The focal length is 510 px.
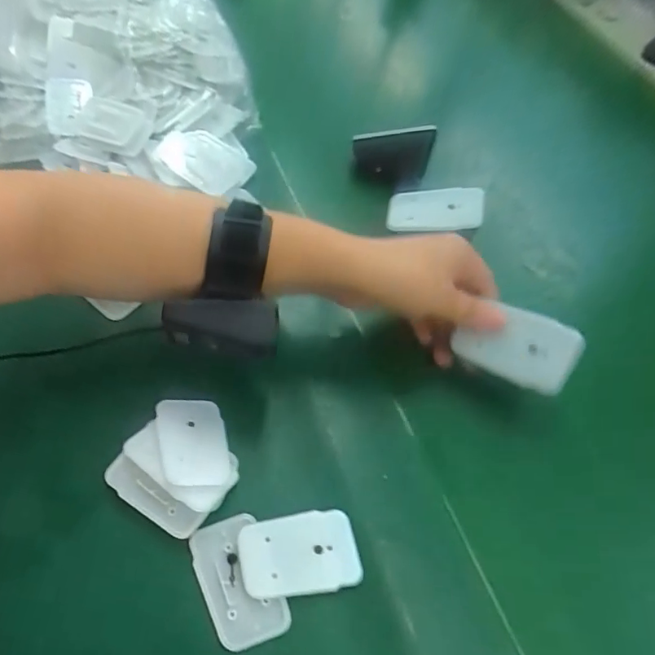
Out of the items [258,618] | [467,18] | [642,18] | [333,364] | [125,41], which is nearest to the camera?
[258,618]

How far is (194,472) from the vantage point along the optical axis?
29.6 centimetres

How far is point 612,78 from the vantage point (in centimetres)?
68.6

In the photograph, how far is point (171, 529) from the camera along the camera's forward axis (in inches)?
11.42

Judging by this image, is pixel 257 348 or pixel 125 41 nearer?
pixel 257 348

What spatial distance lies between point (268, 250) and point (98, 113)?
0.259 m

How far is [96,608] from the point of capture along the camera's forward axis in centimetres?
27.8

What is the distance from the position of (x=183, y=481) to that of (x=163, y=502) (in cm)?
2.2

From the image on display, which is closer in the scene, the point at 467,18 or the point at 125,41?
the point at 125,41

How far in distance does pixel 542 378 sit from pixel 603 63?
1.597 ft

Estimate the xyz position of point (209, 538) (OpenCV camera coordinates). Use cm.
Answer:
(-7.5, 13.2, 29.9)

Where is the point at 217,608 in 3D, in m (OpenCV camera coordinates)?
(-0.066, 0.165, 0.279)

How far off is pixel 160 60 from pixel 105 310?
249mm

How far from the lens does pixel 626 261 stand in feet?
2.665

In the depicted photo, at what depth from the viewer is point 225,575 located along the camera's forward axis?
0.287m

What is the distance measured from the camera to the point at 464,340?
0.365 meters

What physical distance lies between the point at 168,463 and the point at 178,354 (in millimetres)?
91

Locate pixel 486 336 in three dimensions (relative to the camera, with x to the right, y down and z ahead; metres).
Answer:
(0.097, 0.009, 0.365)

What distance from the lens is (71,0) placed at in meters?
0.478

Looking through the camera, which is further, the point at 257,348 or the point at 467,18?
the point at 467,18

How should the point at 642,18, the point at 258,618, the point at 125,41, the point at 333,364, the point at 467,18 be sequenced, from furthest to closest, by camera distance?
the point at 467,18 → the point at 642,18 → the point at 125,41 → the point at 333,364 → the point at 258,618

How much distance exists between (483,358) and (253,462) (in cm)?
16.6

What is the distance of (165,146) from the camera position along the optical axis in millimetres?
444
